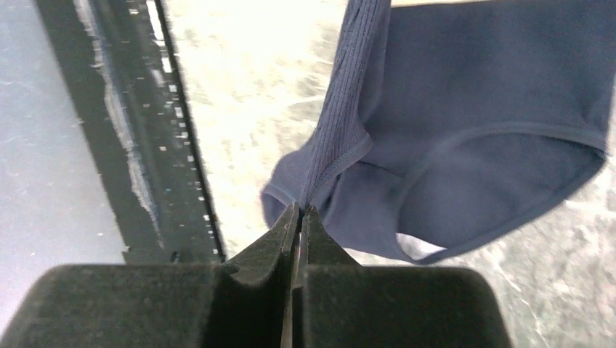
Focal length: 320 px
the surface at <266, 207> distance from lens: 290 millimeters
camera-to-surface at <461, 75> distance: 214 millimeters
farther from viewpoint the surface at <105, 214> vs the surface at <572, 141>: The surface at <105, 214>
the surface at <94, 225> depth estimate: 351 millimeters
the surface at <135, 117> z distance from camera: 293 millimeters
